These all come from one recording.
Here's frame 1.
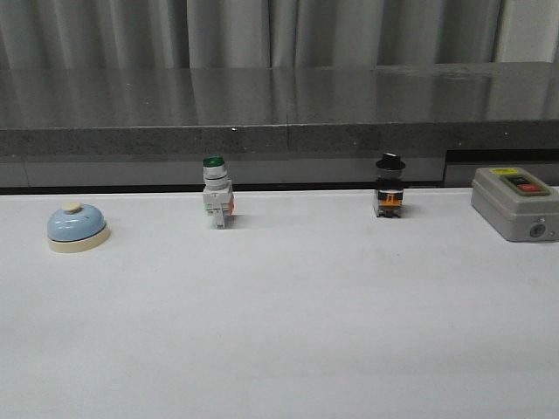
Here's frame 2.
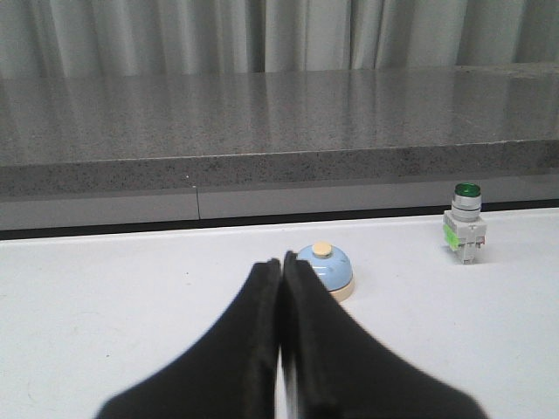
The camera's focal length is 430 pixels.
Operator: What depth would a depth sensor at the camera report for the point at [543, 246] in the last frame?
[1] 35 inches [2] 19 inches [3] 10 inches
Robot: [2] 19 inches
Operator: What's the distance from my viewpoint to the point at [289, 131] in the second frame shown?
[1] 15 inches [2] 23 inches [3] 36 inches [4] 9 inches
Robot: [2] 23 inches
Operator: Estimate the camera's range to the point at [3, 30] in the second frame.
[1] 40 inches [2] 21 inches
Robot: [1] 40 inches
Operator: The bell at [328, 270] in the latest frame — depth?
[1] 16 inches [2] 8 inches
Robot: [1] 16 inches
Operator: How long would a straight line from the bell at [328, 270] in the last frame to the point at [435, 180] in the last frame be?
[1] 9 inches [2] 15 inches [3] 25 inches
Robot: [1] 9 inches
